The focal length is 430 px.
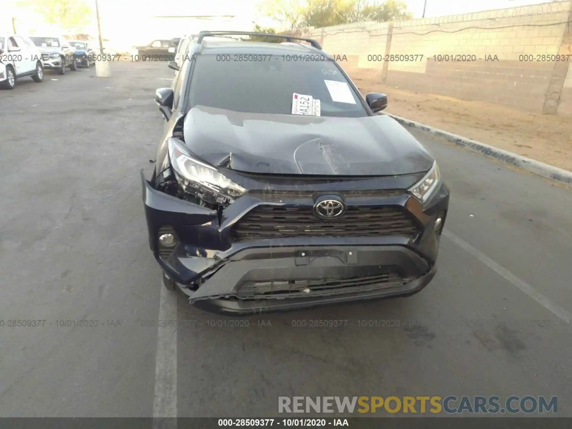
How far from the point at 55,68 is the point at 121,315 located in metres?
19.6

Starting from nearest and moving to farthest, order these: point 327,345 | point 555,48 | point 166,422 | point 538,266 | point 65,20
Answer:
point 166,422 → point 327,345 → point 538,266 → point 555,48 → point 65,20

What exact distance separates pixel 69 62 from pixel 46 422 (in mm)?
22552

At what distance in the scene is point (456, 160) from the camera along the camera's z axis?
7.30 meters

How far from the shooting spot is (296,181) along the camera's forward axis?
2.43 meters

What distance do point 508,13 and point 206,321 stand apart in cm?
1326

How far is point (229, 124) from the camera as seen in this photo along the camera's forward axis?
2973 mm

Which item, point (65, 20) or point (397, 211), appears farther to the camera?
point (65, 20)

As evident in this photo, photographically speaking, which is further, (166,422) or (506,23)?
(506,23)

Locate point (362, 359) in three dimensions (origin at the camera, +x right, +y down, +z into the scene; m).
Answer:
(0.48, 0.91, 2.70)

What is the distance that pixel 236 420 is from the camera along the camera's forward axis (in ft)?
7.43

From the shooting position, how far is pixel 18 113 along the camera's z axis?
32.0 feet

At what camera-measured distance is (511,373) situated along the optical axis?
8.65 ft

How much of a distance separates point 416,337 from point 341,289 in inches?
29.3

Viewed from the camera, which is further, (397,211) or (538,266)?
(538,266)

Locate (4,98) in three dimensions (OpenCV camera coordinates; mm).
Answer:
(-7669, -3166, 11734)

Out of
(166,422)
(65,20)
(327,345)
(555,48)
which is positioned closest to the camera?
(166,422)

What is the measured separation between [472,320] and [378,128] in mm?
1553

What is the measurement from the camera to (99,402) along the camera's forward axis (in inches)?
90.4

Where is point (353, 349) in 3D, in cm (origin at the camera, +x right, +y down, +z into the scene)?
(43, 87, 277)

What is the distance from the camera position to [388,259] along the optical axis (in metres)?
2.52

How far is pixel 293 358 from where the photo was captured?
2.67 metres

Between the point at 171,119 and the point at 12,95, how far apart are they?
11762mm
